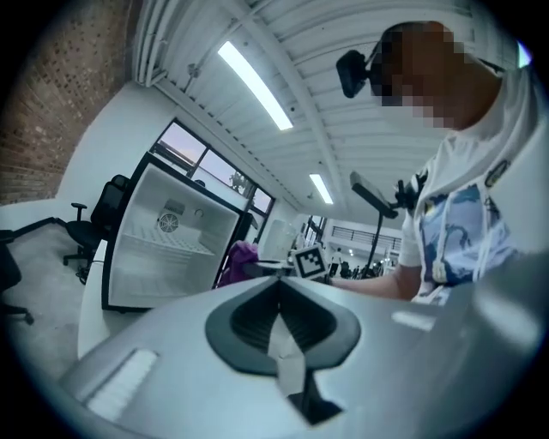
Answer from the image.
I'd like the distance from the camera to pixel <164, 216>. (in cm) Number only.
Answer: 39
Pixel <181, 125> or the fridge at <163, 249>: which one is nearer the camera? (Use "none" if it's out of view.)
Answer: fridge at <163, 249>
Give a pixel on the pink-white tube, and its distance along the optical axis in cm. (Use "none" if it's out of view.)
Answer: none
